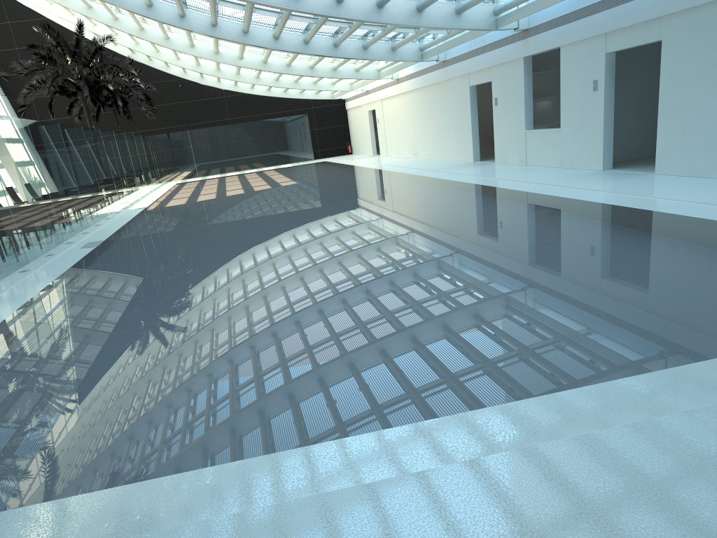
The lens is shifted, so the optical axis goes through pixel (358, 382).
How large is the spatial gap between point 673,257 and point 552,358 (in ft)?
9.51

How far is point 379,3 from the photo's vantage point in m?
13.9

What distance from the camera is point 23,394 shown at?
4.88 metres

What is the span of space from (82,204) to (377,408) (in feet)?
51.6

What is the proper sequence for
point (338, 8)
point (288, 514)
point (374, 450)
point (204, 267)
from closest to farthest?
point (288, 514) → point (374, 450) → point (204, 267) → point (338, 8)

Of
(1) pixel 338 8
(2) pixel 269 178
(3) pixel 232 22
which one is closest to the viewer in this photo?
(1) pixel 338 8

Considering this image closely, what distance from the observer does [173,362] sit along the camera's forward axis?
5.12 meters

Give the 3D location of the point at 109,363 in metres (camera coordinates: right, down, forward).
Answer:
(-2.17, -0.17, 5.33)

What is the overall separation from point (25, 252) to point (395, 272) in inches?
321

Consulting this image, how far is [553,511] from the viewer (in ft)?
8.30

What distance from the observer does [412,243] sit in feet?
28.2

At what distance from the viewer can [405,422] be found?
354 cm

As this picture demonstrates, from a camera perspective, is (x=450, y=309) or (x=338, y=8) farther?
(x=338, y=8)

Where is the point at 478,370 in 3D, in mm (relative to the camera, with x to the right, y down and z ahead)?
(807, -79, 4101)

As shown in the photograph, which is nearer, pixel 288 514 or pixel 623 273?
pixel 288 514

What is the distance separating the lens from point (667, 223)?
762 centimetres

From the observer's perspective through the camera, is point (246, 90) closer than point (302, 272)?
No

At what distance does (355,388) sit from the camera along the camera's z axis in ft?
13.5

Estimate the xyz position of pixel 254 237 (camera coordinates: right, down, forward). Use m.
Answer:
(-1.90, -2.64, 11.13)

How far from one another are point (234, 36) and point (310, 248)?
13.4 m

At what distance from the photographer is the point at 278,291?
7.01 m

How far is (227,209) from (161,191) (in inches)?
560

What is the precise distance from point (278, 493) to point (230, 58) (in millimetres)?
25913
